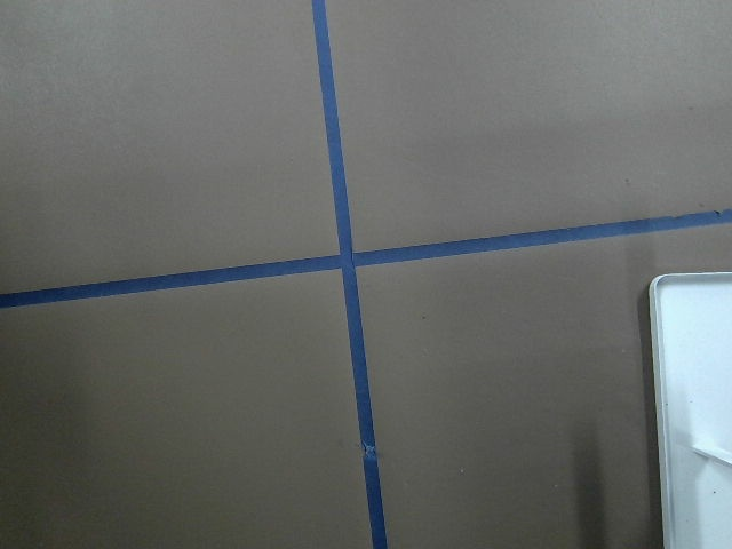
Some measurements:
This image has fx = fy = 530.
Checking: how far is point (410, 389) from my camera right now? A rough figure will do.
38 centimeters
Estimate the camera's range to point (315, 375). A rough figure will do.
38 centimeters
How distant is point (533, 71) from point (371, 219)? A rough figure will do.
16 centimeters
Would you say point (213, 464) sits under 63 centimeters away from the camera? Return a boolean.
true
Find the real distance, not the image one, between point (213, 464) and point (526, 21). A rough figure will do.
39 centimeters
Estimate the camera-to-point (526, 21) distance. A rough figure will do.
39 centimeters
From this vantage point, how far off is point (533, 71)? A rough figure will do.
39 centimeters
